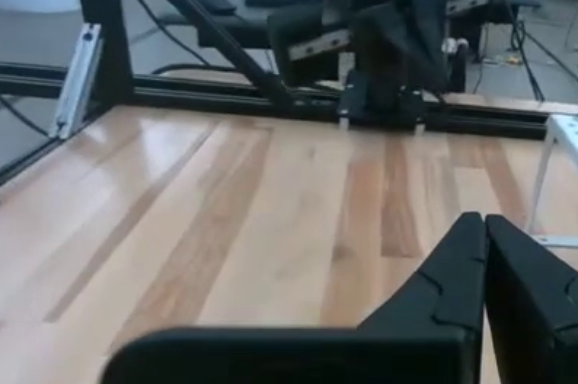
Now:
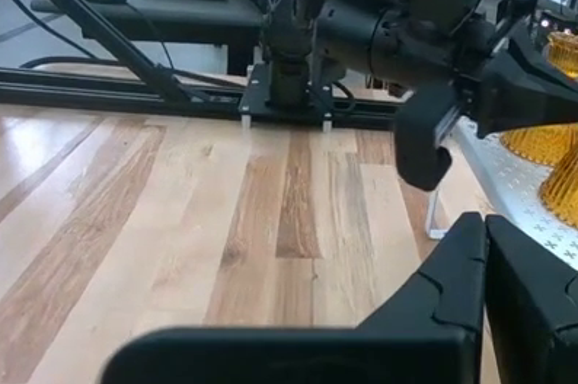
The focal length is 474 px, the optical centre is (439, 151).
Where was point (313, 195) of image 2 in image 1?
[411, 197]
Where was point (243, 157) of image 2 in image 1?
[344, 159]
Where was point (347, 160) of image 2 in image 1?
[440, 163]
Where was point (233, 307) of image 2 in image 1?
[345, 301]
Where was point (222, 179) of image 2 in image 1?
[326, 179]
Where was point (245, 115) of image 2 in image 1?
[343, 118]
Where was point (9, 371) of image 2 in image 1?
hidden
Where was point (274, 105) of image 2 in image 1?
[370, 109]
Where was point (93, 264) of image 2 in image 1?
[222, 254]
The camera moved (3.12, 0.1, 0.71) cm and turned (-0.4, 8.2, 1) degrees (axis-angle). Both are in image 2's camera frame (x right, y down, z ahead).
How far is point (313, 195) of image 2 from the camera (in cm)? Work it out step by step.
Match in image 1: (411, 197)
Lens distortion: small
Corrected for the turn = (411, 197) rotated by (0.4, -8.2, -1) degrees = (343, 196)
Disparity in x = 343 - 313 = 30 px
Pixels from centre = 343 - 439 = -96 px
Depth = (focal length × move right - pixels from centre × move ahead) / disparity = (474 × 3.12 - (-96) × 0.71) / 30 = (1478.88 - (-68.16)) / 30 = 1547.04 / 30 = 51.6 cm
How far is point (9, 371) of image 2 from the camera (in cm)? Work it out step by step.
Match in image 1: hidden, so can't triangulate
Estimated depth ≈ 28.2 cm
